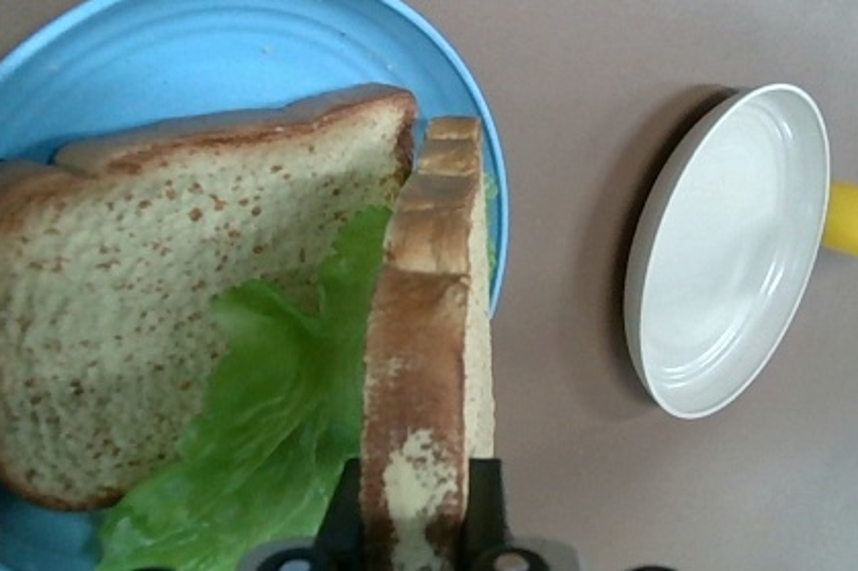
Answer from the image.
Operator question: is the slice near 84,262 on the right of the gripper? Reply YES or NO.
NO
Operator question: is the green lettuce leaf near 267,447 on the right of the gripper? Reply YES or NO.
NO
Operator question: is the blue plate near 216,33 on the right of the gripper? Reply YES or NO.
NO
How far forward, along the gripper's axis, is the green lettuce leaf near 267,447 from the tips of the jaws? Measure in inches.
The green lettuce leaf near 267,447 is 2 in ahead.
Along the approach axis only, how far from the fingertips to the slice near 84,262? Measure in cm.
4 cm ahead.
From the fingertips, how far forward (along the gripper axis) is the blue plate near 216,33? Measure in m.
Looks like 0.07 m.
